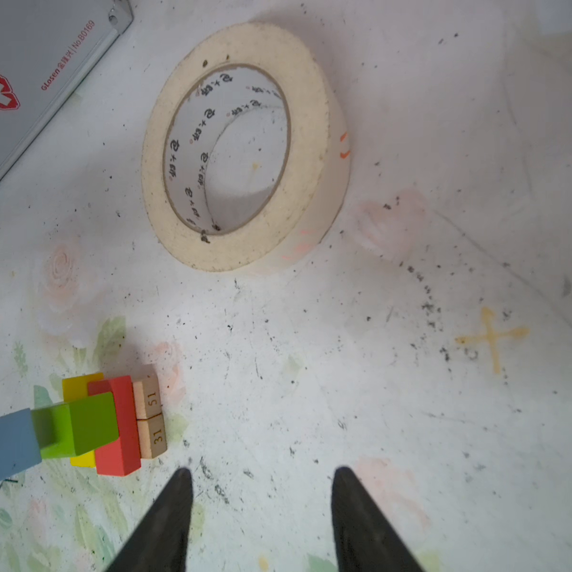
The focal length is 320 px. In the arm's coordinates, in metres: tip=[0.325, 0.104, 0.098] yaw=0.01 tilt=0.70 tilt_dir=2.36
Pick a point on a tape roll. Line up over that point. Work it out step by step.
Tape roll: pixel (250, 80)
Going straight down, the gripper lands at: (343, 405)
Error right in the image ≈ -0.041 m
Error up in the image ≈ 0.160 m
Image right, in the arm's axes = (cos(yaw), sin(yaw)) = (cos(0.01), sin(0.01)) = (1.000, 0.010)
Image up, in the arm's axes = (-sin(yaw), cos(yaw)) = (-0.010, 1.000)
Move = error right × image right + error up × image up = -0.041 × (1.000, 0.010) + 0.160 × (-0.010, 1.000) = (-0.043, 0.160) m
Goal = tip + move = (0.325, 0.104) + (-0.043, 0.160) = (0.282, 0.264) m
Length of the move = √((-0.043)² + 0.160²) = 0.166 m
Lined up already (within 0.02 m)? 0.166 ≥ 0.02, so no
